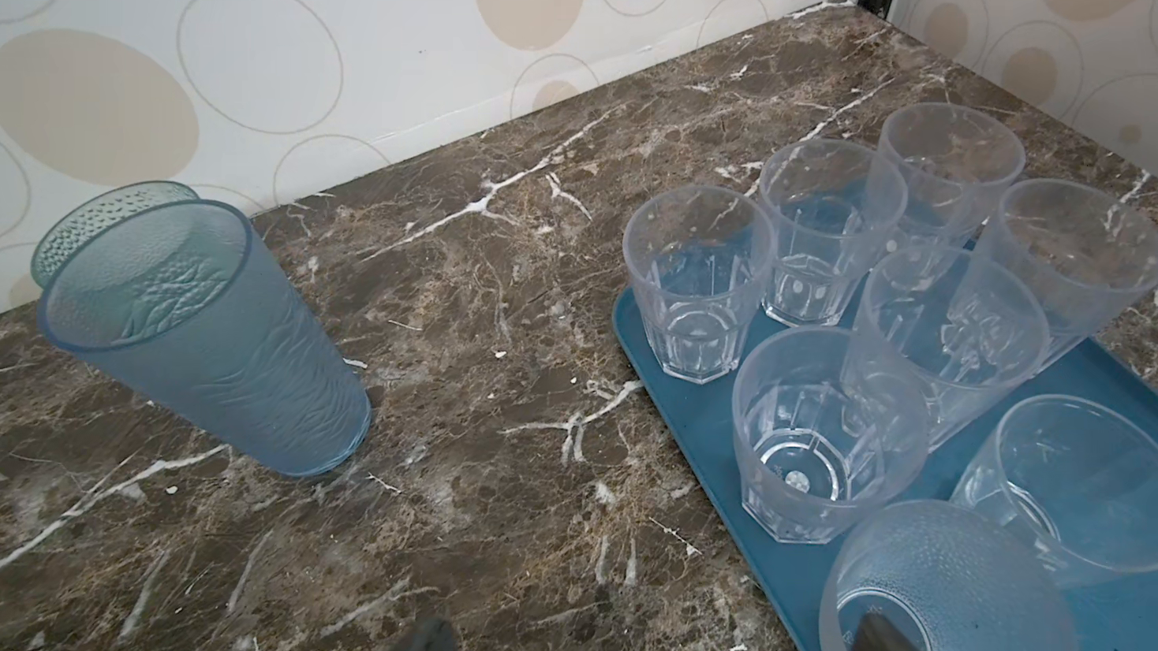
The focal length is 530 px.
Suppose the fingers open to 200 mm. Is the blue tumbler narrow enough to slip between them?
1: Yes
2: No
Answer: 1: Yes
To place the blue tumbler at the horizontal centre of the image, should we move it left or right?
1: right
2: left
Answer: 1: right
